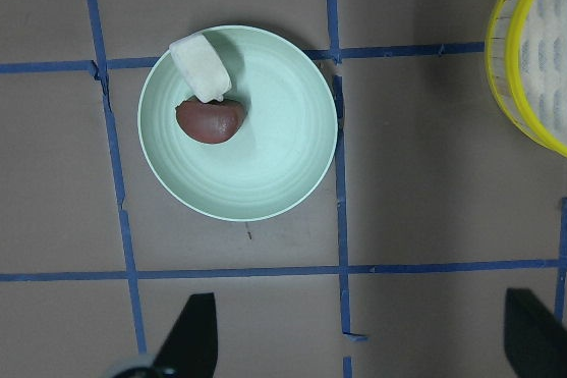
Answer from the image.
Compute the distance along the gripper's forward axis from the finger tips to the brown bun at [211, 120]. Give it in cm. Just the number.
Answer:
29.7
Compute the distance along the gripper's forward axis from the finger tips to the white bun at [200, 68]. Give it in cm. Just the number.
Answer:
28.9
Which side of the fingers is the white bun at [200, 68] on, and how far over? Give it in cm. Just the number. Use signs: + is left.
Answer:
12.6
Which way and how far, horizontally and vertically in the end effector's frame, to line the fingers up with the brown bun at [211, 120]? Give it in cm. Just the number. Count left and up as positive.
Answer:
(11.9, 3.8)
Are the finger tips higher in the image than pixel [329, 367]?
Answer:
yes
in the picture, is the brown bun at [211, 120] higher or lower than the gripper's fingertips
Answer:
higher
